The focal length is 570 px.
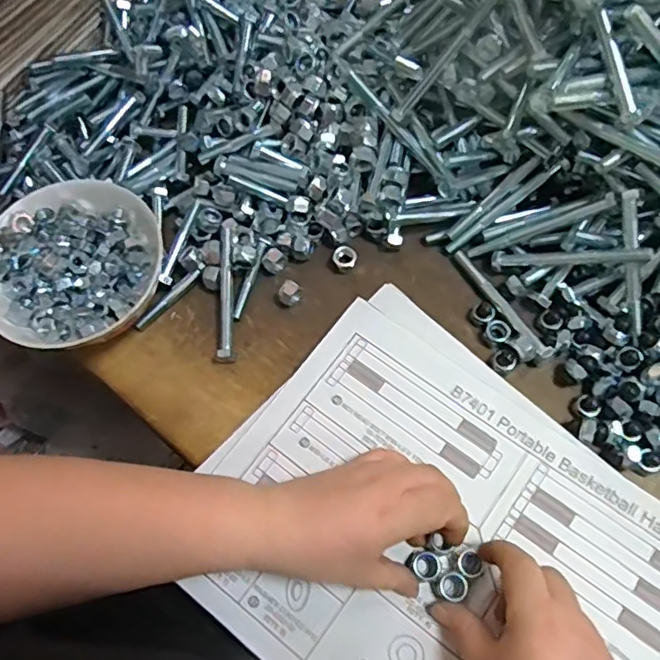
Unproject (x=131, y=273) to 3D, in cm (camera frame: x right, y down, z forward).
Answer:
(-14.9, -4.3, 42.7)

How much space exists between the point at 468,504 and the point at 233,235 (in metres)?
0.260

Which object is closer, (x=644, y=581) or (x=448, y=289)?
(x=644, y=581)

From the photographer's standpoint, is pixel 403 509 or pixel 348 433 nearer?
pixel 403 509

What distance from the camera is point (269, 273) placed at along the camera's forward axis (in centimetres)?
44.8

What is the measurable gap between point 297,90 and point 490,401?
10.88 inches

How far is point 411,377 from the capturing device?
0.400m

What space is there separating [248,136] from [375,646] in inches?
14.80

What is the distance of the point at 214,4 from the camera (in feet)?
1.654

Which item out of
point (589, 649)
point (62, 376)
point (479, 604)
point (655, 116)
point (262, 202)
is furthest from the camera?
point (62, 376)

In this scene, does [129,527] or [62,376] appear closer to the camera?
[129,527]

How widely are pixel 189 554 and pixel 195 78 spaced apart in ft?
1.357

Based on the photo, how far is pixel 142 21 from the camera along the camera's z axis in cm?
49.7

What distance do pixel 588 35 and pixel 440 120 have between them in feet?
0.382

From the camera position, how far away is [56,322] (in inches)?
15.58

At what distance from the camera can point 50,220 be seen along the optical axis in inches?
16.63

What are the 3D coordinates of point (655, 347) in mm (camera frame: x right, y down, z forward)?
(216, 12, 381)

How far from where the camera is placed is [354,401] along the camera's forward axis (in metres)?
0.393

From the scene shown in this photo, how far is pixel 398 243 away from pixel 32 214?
0.905 ft

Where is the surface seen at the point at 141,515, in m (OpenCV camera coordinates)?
(-0.096, 0.095, 0.286)

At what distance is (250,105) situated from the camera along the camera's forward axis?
45.5 cm

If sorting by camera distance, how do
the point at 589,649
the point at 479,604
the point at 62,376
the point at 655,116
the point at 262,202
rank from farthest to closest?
1. the point at 62,376
2. the point at 262,202
3. the point at 655,116
4. the point at 479,604
5. the point at 589,649

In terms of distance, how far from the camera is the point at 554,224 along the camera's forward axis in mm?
424
